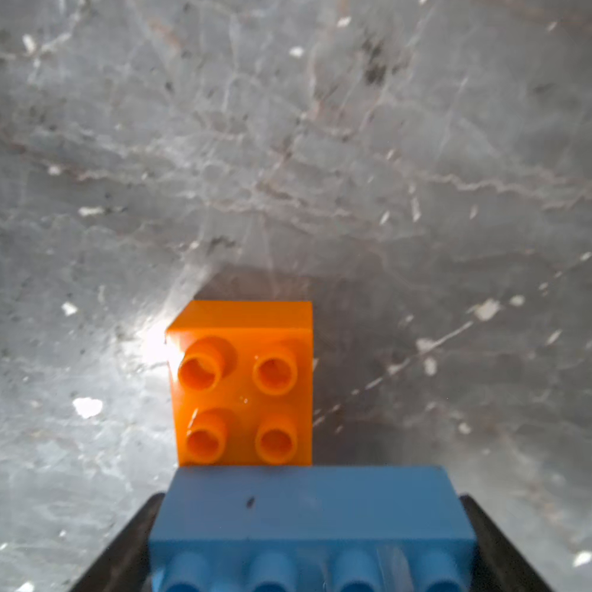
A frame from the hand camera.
### The orange brick at pixel <239, 347> is how far from the camera? Tell me briefly.
Somewhere near 8.5 cm.

### Operator question: how far should I jog the arm left/right and up/down to center on the orange brick at pixel <239, 347>? Tell me briefly.
That's 1.7 cm left and 3.9 cm up.

